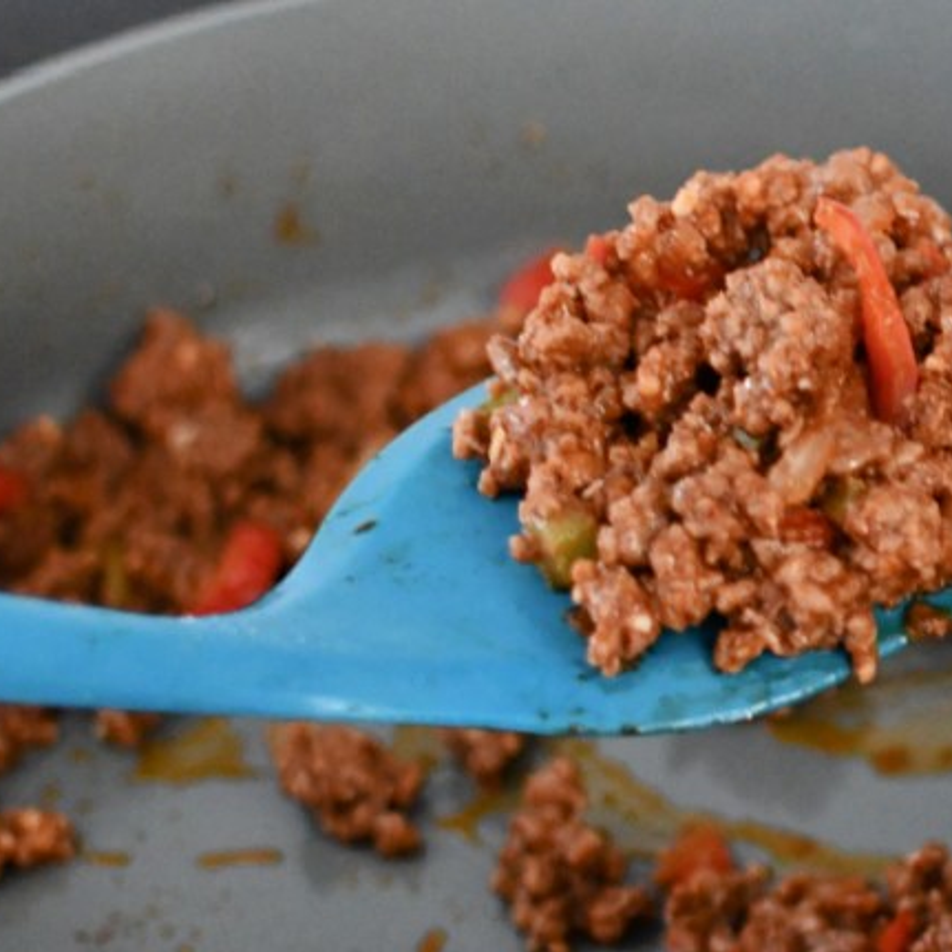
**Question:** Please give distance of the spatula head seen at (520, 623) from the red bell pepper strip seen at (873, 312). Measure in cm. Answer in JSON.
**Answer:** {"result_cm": 6.1}

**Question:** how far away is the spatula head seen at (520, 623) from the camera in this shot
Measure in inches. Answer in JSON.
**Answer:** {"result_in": 15.4}

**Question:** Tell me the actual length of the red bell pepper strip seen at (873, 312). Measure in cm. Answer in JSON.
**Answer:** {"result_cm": 2.9}

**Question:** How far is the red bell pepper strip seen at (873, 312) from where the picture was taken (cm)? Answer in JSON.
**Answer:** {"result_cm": 38.5}

